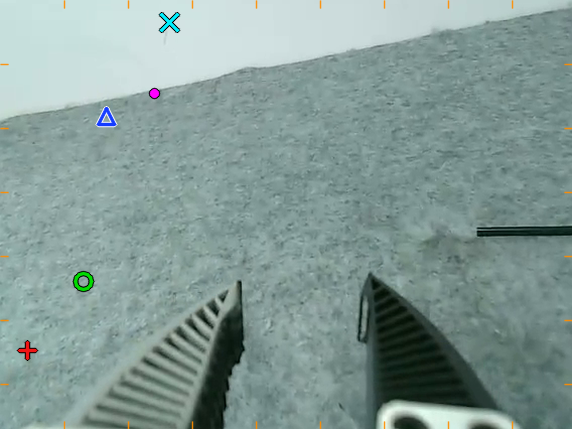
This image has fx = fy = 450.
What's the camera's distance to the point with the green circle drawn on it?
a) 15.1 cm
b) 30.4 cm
b
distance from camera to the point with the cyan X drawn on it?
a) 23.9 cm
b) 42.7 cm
b
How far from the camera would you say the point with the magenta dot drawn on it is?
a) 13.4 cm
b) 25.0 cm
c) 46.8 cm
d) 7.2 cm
c
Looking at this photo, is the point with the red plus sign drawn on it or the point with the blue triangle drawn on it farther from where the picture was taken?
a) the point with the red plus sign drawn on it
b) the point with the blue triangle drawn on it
b
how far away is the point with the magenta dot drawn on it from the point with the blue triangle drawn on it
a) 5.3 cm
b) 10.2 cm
a
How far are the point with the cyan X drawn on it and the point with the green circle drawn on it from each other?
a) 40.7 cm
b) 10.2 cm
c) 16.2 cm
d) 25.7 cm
d
